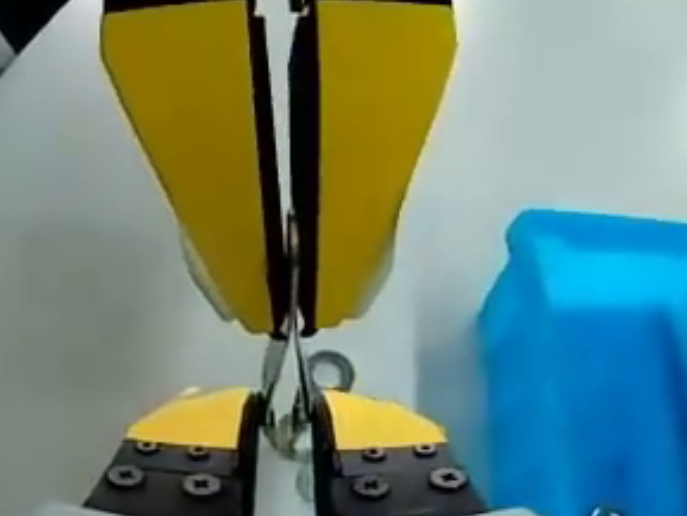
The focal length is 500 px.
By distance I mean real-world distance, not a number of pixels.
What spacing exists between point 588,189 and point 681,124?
15.1cm

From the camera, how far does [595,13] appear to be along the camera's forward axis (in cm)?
42.1

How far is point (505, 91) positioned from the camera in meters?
0.304

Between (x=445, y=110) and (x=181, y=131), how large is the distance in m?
0.245

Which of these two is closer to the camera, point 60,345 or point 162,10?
point 162,10

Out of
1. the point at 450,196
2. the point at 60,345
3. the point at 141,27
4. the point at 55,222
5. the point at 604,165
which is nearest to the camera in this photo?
the point at 141,27

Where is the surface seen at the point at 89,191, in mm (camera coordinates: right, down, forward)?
(-118, -28, 212)

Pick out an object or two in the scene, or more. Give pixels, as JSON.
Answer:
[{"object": "thin metal tweezers", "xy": [288, 381]}]

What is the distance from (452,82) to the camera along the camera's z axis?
0.301 metres

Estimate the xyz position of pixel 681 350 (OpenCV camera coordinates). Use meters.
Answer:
(0.157, 0.050, 0.194)

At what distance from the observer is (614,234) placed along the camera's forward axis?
172 mm

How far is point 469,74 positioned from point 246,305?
28.8 cm

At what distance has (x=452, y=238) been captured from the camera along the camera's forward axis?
22.5 centimetres

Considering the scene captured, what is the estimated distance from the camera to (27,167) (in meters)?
0.214

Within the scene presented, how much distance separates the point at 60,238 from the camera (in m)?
0.194

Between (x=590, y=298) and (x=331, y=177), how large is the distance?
17.4 cm

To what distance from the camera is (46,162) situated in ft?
0.714

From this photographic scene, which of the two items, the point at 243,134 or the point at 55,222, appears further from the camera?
the point at 55,222
